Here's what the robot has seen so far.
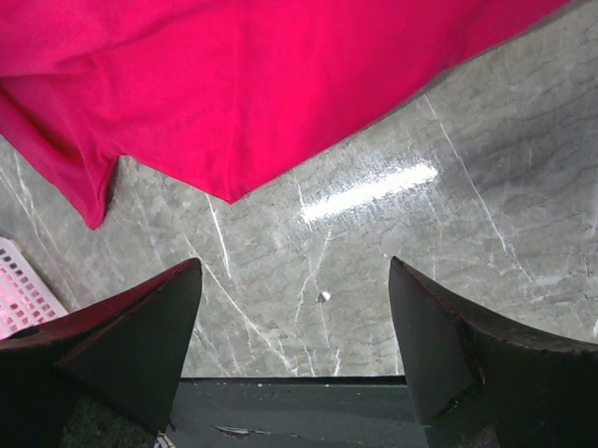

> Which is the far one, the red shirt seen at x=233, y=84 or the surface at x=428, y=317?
the red shirt seen at x=233, y=84
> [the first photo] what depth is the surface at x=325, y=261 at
about 9.2 inches
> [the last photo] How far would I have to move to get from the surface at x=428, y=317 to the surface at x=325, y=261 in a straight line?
about 5.4 inches
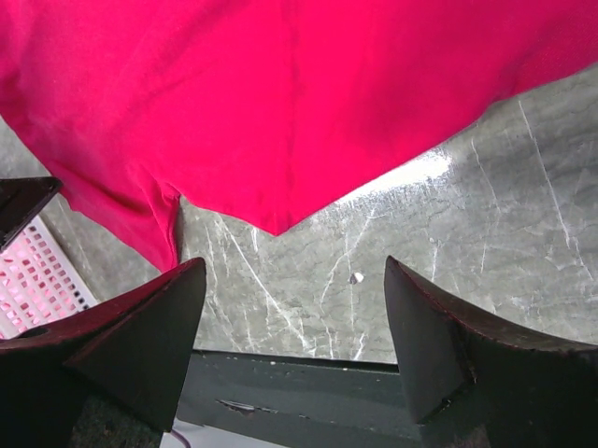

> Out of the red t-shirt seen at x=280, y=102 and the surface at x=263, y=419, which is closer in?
the red t-shirt seen at x=280, y=102
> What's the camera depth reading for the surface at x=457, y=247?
about 7.6 inches
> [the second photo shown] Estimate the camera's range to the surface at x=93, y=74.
about 10.8 inches
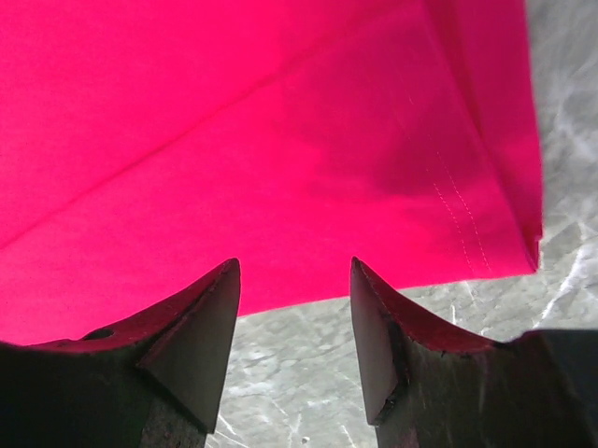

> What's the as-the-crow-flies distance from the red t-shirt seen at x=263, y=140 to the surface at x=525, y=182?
about 4.4 inches
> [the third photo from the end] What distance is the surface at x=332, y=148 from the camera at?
about 7.6 inches
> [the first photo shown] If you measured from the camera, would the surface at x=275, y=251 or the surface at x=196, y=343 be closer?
the surface at x=275, y=251
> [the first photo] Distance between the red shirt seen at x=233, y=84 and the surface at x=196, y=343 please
about 10.3 inches
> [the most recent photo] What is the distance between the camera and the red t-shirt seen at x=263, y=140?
about 6.3 inches
